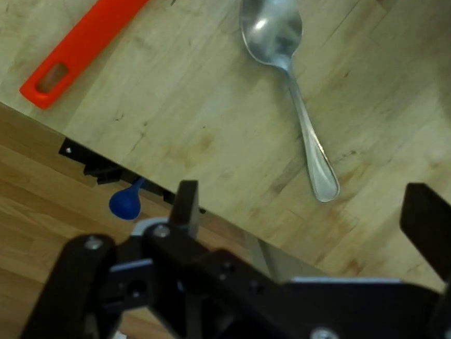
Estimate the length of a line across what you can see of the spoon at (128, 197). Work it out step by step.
True size ~ 6.8 cm
Opposite edges: (112, 195), (139, 199)
Size in the image = sqrt((139 - 112)**2 + (199 - 195)**2) = 27 px
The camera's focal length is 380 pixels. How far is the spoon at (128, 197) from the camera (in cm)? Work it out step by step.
Depth = focal length * true size / size in the image = 380 * 6.8 / 27 = 95.7 cm
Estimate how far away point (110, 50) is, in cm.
25.0
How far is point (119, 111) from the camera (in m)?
0.27
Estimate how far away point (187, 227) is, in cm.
12.5
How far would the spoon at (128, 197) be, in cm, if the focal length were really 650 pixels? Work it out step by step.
Depth = focal length * true size / size in the image = 650 * 6.8 / 27 = 163.7 cm
